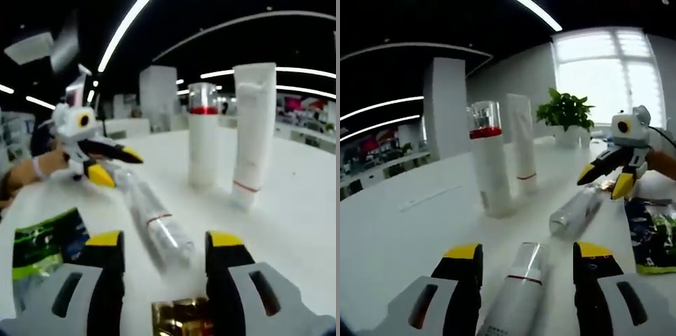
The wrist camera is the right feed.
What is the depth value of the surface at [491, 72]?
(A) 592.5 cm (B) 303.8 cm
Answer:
B
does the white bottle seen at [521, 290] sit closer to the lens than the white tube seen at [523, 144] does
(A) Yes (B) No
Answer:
A
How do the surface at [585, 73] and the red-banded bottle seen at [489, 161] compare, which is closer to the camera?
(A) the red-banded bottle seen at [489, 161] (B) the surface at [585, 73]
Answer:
A
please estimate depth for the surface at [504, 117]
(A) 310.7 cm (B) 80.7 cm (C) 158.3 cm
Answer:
A
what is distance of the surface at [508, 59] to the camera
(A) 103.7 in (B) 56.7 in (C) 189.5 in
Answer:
A
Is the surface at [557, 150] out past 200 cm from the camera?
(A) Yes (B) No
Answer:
B
